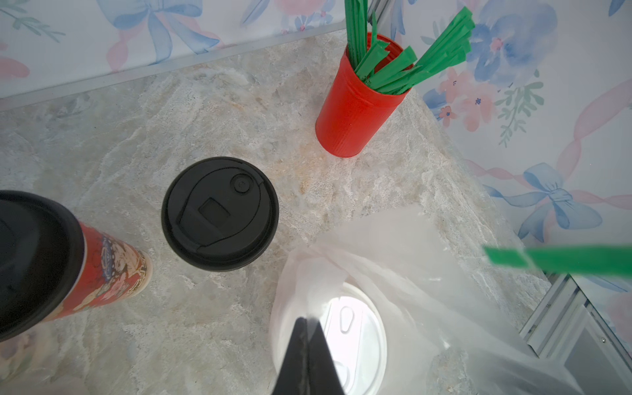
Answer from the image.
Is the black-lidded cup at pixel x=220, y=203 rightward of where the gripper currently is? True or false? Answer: false
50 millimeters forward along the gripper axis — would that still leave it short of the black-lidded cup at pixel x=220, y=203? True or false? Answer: true
